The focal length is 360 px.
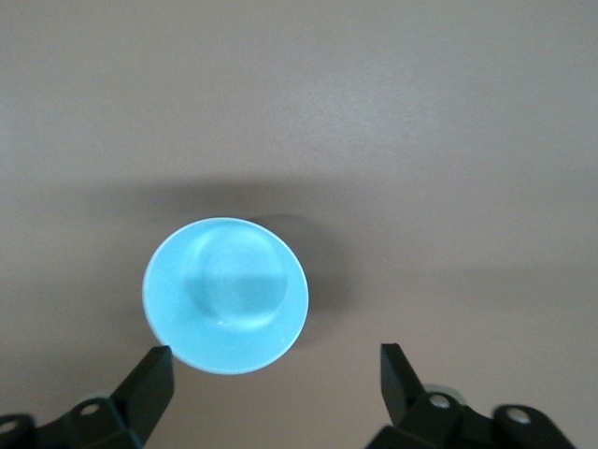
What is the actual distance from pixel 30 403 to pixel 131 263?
175mm

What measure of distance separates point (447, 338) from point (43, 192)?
0.37 m

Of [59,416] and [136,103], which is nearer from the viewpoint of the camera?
[136,103]

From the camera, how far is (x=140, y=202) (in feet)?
0.98

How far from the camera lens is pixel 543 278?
30.8 centimetres

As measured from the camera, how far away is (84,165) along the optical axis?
0.29m

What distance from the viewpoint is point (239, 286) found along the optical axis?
0.31 m

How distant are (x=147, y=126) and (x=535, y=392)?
0.41 metres

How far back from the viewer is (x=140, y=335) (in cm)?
32.3

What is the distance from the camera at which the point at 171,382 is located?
0.495ft

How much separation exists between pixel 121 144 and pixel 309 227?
16.7cm

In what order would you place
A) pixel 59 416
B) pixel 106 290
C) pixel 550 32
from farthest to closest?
pixel 59 416
pixel 106 290
pixel 550 32

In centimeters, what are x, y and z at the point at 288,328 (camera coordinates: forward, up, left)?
(29.2, -8.3, 1.1)

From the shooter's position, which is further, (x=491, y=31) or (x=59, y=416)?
(x=59, y=416)

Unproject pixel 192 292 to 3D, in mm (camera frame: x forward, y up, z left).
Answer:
(308, -57, 93)

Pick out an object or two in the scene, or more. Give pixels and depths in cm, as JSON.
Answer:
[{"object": "blue bowl", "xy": [226, 296], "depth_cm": 31.4}]

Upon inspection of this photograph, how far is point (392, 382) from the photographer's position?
0.13 m

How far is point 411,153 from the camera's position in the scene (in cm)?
29.0
